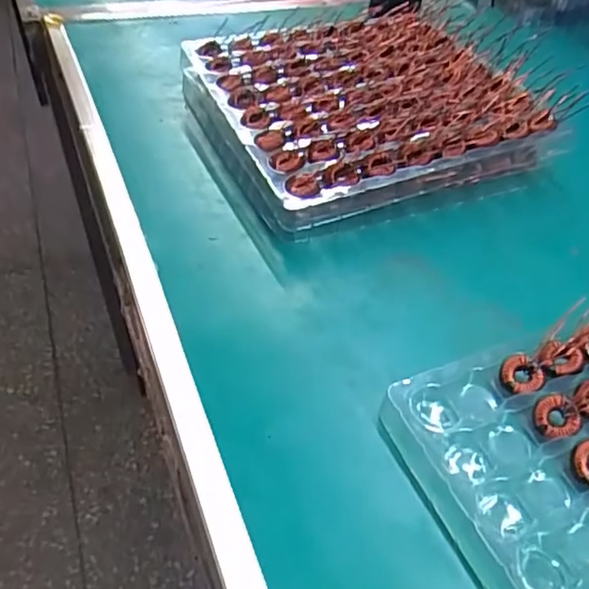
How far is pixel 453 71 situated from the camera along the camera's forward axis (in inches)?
23.45

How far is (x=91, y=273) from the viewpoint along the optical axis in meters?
1.35

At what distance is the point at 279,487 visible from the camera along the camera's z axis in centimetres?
34.5

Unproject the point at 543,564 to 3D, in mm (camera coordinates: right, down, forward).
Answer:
(130, 141, 307)

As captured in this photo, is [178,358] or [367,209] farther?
[367,209]

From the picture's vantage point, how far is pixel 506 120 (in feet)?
1.76

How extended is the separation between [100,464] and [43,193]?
746 mm

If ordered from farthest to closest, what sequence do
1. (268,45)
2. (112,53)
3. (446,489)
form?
(112,53) > (268,45) > (446,489)

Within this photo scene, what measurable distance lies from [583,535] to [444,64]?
46.3cm

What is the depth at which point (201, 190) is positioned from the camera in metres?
0.53

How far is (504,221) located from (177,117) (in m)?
0.34

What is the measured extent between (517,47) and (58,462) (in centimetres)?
99.8

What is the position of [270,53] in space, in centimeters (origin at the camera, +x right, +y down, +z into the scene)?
(-2.3, -24.5, 62.1)

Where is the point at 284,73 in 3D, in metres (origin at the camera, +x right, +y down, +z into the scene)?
(-0.008, -0.214, 0.590)

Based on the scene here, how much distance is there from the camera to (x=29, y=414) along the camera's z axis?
1.18m

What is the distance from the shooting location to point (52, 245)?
1440mm

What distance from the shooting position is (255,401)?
1.253 feet

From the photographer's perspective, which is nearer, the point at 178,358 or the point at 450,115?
the point at 178,358

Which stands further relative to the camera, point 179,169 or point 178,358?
point 179,169

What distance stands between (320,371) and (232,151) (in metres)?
0.24

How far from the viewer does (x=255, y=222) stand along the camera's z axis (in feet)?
1.65

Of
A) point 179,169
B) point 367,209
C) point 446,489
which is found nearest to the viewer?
point 446,489

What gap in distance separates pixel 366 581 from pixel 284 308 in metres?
0.20
